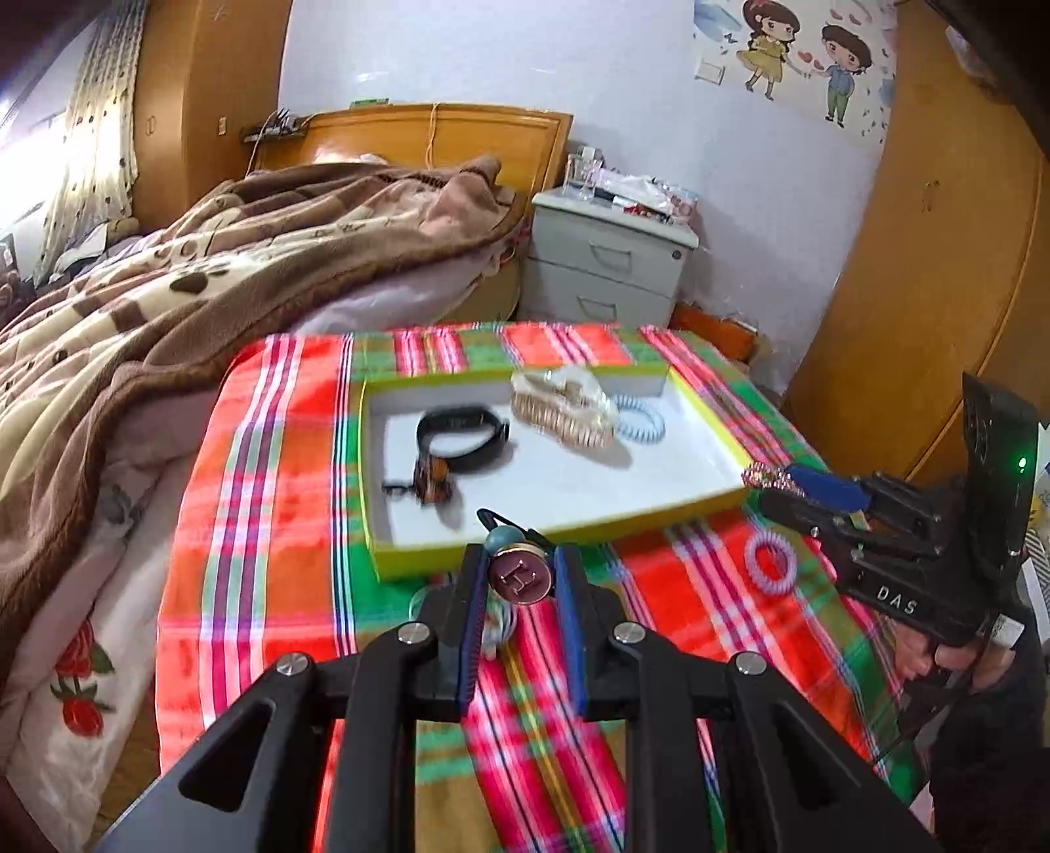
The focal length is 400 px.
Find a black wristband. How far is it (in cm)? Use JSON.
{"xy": [461, 418], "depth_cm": 29.4}
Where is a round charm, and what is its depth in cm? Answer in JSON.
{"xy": [519, 573], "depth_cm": 11.8}
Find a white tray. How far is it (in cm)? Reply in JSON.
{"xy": [577, 496], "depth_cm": 27.3}
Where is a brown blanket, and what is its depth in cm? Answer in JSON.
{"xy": [271, 247], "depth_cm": 65.3}
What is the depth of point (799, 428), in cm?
119.3
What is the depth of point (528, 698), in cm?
17.5
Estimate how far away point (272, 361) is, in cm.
32.7
